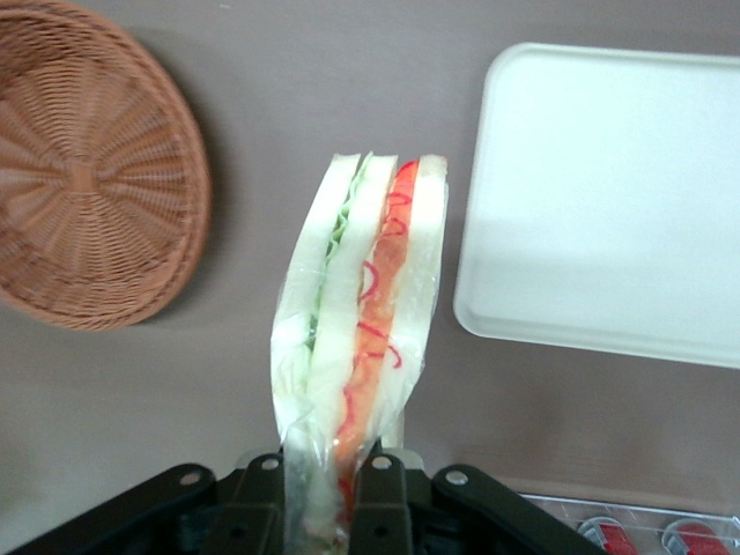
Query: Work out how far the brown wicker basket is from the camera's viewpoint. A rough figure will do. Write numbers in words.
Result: forty-four centimetres
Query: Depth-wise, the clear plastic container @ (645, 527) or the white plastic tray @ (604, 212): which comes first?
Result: the white plastic tray
